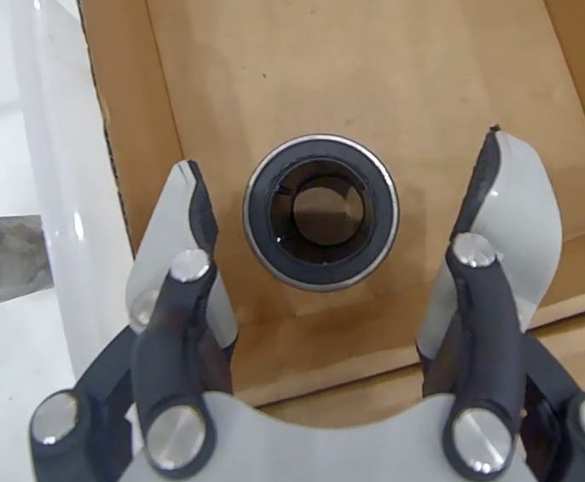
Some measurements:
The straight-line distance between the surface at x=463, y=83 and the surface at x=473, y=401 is 16.7 centimetres.
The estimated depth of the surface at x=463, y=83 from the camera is 18.5 centimetres.
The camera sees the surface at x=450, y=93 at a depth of 18.6 centimetres.
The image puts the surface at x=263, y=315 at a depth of 21.1 centimetres.
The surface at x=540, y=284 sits 8.7 centimetres from the camera.
